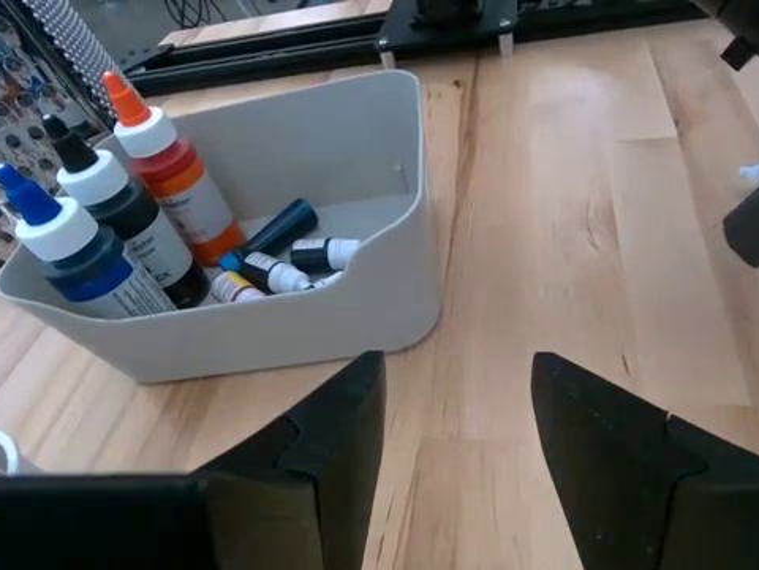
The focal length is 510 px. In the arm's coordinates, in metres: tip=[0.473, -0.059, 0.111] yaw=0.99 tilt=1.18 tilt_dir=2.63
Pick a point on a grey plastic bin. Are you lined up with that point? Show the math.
Grey plastic bin: pixel (321, 143)
Spot straight below the gripper: (498, 566)
Error right in the picture ≈ -0.072 m
Error up in the picture ≈ 0.209 m
Picture right, in the arm's axes = (cos(yaw), sin(yaw)) = (cos(0.99), sin(0.99)) = (0.549, 0.836)
Picture up, in the arm's axes = (-sin(yaw), cos(yaw)) = (-0.836, 0.549)
Move = error right × picture right + error up × picture up = -0.072 × (0.549, 0.836) + 0.209 × (-0.836, 0.549) = (-0.214, 0.055) m
New position = tip + move = (0.473, -0.059) + (-0.214, 0.055) = (0.259, -0.004) m
Length of the move = √((-0.214)² + 0.055²) = 0.221 m
Lined up (within 0.02 m)? 0.221 ≥ 0.02, so no
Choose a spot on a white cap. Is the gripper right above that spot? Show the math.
White cap: pixel (57, 238)
Spot straight below the gripper: (498, 566)
Error right in the picture ≈ -0.168 m
Error up in the picture ≈ 0.106 m
Picture right, in the arm's axes = (cos(yaw), sin(yaw)) = (cos(0.99), sin(0.99)) = (0.549, 0.836)
Picture up, in the arm's axes = (-sin(yaw), cos(yaw)) = (-0.836, 0.549)
Move = error right × picture right + error up × picture up = -0.168 × (0.549, 0.836) + 0.106 × (-0.836, 0.549) = (-0.181, -0.082) m
New position = tip + move = (0.473, -0.059) + (-0.181, -0.082) = (0.292, -0.141) m
Length of the move = √((-0.181)² + (-0.082)²) = 0.199 m
Lined up (within 0.02 m)? 0.199 ≥ 0.02, so no
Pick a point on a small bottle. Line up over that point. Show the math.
Small bottle: pixel (169, 168)
Spot straight below the gripper: (498, 566)
Error right in the picture ≈ -0.148 m
Error up in the picture ≈ 0.179 m
Picture right, in the arm's axes = (cos(yaw), sin(yaw)) = (cos(0.99), sin(0.99)) = (0.549, 0.836)
Picture up, in the arm's axes = (-sin(yaw), cos(yaw)) = (-0.836, 0.549)
Move = error right × picture right + error up × picture up = -0.148 × (0.549, 0.836) + 0.179 × (-0.836, 0.549) = (-0.231, -0.025) m
New position = tip + move = (0.473, -0.059) + (-0.231, -0.025) = (0.242, -0.084) m
Length of the move = √((-0.231)² + (-0.025)²) = 0.232 m
Already lined up (within 0.02 m)? 0.232 ≥ 0.02, so no
